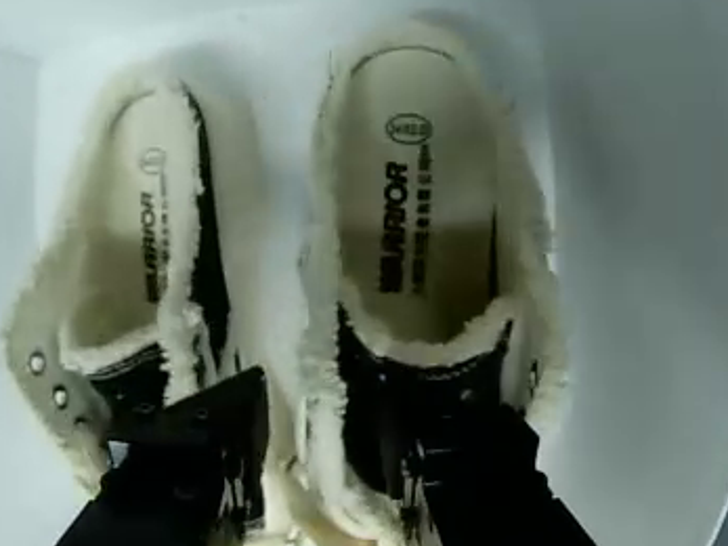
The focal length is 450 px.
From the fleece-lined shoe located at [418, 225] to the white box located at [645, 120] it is 9.3cm.
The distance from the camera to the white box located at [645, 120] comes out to 10.5cm.
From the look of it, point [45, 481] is 20.6cm from the camera.
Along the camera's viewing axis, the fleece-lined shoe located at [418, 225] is 17.0cm out.
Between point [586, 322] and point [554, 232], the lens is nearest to point [586, 322].
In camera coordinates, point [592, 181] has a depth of 15.5cm.
